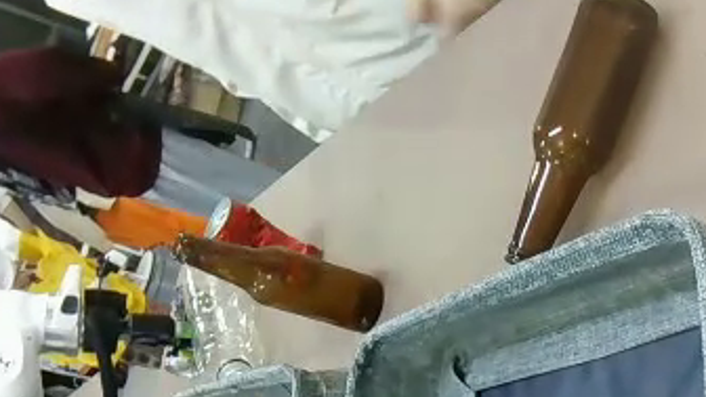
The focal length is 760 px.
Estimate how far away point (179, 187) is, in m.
2.423
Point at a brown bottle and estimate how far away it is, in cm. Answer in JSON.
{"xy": [612, 34], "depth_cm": 45.6}
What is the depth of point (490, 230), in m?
0.583
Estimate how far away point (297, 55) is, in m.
0.833
